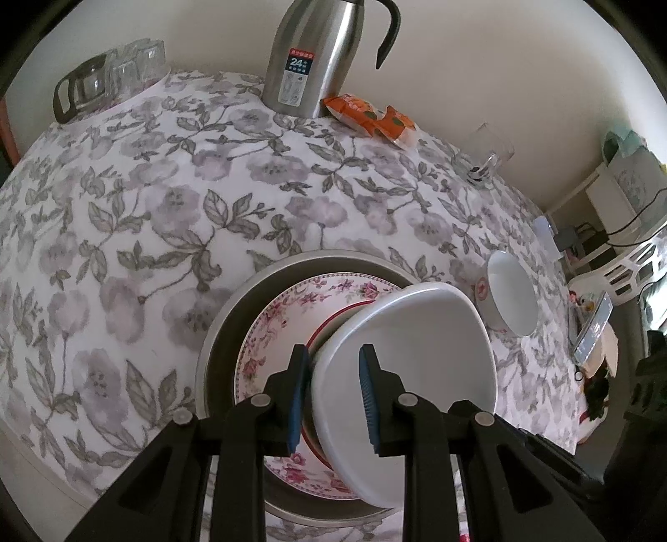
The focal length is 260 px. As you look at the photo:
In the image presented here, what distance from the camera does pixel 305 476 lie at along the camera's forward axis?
146 millimetres

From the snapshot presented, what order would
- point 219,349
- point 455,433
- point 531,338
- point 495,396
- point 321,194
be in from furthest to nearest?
1. point 531,338
2. point 321,194
3. point 219,349
4. point 495,396
5. point 455,433

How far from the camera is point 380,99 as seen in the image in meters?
0.430

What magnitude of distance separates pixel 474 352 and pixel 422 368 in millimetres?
35

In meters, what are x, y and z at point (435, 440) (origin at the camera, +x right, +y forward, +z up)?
(0.029, 0.058, -0.043)

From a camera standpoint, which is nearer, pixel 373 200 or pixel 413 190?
pixel 373 200

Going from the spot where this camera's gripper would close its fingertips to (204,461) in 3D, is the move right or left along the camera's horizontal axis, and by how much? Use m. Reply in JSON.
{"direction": "left", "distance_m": 0.038}

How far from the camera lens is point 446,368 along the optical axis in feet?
0.473

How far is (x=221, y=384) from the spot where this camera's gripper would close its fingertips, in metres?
0.084

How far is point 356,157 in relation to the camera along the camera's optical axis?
1.090 feet

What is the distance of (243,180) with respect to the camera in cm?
26.1

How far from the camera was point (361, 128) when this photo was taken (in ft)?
1.149

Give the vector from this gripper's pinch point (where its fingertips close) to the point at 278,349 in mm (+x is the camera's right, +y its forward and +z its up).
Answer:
(-41, 59, -13)

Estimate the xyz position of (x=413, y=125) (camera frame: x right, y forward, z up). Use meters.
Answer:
(0.139, 0.360, 0.276)

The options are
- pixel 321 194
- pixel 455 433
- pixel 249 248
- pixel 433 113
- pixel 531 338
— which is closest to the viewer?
pixel 455 433

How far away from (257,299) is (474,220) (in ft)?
1.199

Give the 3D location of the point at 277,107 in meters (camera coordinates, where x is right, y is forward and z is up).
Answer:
(-0.088, 0.326, 0.284)

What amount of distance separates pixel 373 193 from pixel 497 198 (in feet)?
1.099

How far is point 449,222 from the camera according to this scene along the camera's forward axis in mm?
339

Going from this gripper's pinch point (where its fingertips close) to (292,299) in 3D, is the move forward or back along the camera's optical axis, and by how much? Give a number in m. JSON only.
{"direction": "forward", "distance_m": 0.063}

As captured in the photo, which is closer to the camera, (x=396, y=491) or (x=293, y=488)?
(x=396, y=491)

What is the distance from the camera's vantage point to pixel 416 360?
0.150 meters

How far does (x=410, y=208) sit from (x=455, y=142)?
0.345 m

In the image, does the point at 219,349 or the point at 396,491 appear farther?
the point at 219,349

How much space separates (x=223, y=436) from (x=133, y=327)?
0.597 feet

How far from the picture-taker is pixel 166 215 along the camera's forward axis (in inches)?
8.50

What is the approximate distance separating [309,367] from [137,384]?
16.7 centimetres
